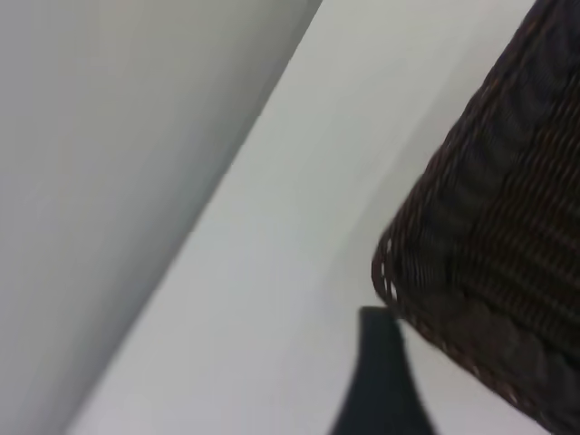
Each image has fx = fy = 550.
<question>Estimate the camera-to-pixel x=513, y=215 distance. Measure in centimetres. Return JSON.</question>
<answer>{"value_cm": 42.5}</answer>
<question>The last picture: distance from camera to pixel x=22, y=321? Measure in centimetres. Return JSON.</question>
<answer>{"value_cm": 61.1}</answer>
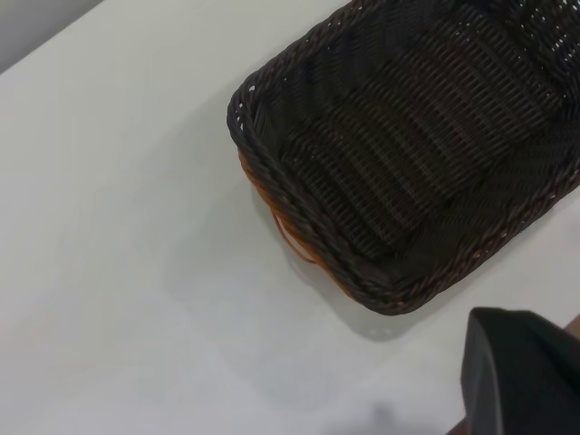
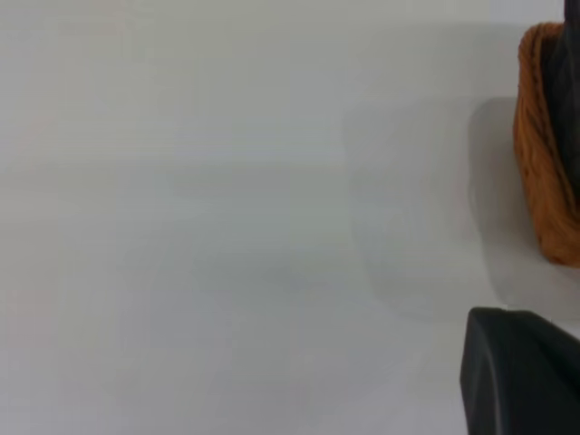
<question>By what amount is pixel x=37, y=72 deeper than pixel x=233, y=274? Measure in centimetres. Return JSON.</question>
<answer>{"value_cm": 7.1}</answer>
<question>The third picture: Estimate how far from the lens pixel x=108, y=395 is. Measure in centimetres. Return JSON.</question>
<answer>{"value_cm": 36.7}</answer>
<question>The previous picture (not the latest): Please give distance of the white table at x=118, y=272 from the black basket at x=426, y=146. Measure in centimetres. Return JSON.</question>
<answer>{"value_cm": 31.7}</answer>
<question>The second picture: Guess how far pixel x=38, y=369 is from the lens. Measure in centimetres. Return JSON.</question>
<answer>{"value_cm": 52.2}</answer>
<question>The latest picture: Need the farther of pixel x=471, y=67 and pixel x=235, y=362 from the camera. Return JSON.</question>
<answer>{"value": "pixel x=471, y=67"}</answer>
